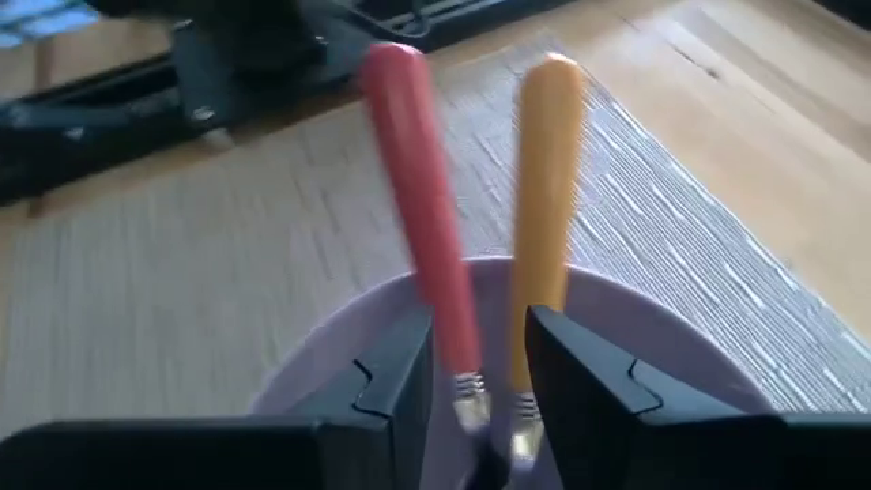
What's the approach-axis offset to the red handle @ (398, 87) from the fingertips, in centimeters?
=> 2.9 cm from the fingertips.
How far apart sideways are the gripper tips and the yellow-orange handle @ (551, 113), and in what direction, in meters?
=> Should be 0.018 m right.
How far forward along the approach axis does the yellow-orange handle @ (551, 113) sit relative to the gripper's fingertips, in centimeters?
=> 1.9 cm or so.
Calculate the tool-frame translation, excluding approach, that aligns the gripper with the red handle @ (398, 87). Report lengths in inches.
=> You'd move 0.8 in left and 2.1 in up.
